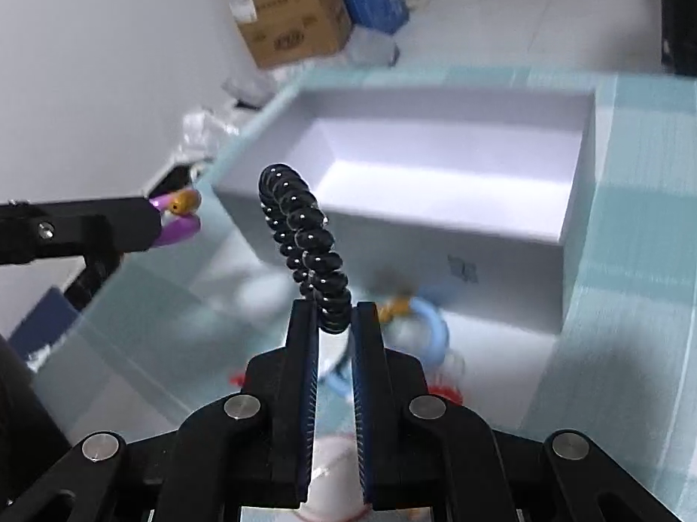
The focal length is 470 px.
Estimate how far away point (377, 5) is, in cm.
133.4
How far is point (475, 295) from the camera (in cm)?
18.5
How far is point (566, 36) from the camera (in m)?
1.105
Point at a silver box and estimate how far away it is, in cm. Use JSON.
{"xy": [455, 196], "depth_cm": 25.7}
